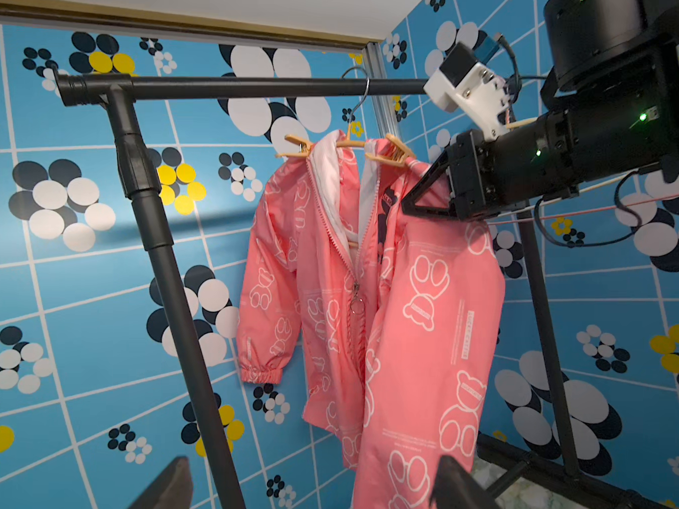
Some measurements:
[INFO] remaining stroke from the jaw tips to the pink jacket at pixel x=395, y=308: 8.7 inches
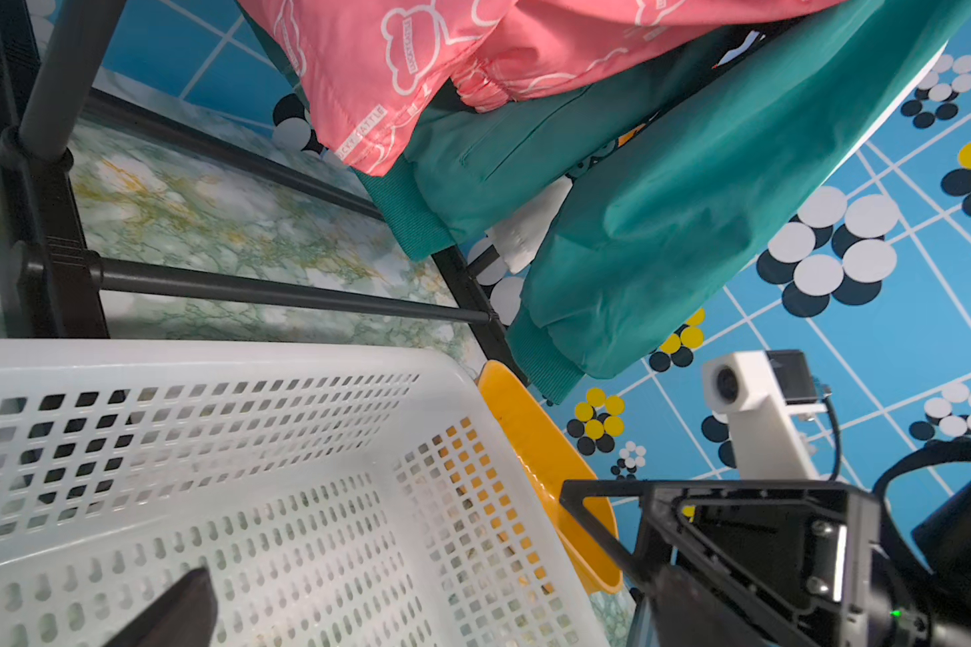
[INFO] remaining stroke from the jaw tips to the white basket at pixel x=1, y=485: 2.5 inches
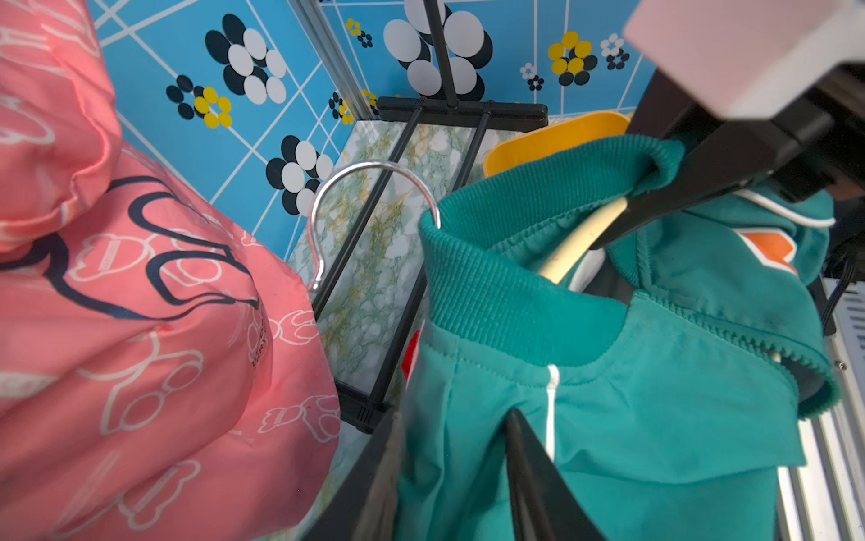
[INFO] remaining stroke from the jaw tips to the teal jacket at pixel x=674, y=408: 1.0 inches
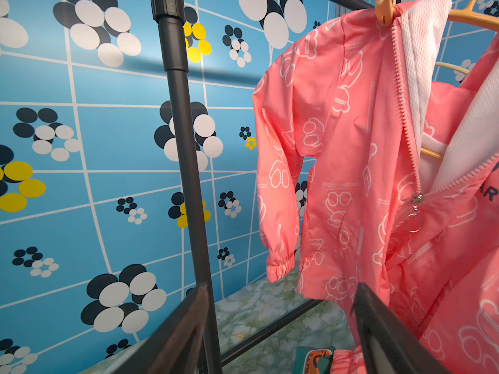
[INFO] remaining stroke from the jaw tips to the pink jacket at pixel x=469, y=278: 2.9 inches
